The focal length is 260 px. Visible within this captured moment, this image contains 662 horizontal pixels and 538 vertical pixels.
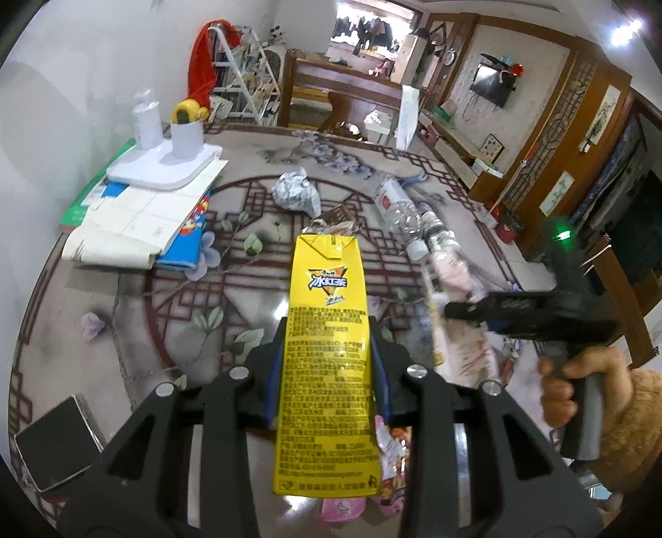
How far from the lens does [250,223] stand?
0.36m

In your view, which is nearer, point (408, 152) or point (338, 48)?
point (408, 152)

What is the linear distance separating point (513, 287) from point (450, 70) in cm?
408.4

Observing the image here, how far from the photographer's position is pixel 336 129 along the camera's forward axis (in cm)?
66.8

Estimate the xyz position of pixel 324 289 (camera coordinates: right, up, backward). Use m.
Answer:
(-0.002, -0.014, -0.121)

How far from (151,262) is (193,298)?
65 mm

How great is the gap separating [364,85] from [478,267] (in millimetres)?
543

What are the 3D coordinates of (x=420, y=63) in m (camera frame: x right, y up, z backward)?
(1.746, 3.711, -3.525)

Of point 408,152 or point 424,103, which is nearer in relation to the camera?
point 408,152

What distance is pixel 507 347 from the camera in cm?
32.1

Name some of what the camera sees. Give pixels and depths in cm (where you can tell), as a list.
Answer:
- clear plastic bottle (396,206)
- yellow iced-tea carton (326,289): 12.1 cm
- torn wrapper (331,225)
- pink drink carton (467,355)
- white tray (165,165): 34.1 cm
- patterned table (186,298): 26.0 cm

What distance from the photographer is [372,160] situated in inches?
23.21

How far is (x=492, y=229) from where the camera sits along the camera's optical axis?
6.897 feet

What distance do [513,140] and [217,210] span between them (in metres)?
3.03

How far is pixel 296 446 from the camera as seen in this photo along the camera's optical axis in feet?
0.24

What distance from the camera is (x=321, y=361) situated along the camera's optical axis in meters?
0.10

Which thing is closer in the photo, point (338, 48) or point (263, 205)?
point (263, 205)

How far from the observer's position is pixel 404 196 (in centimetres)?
40.6
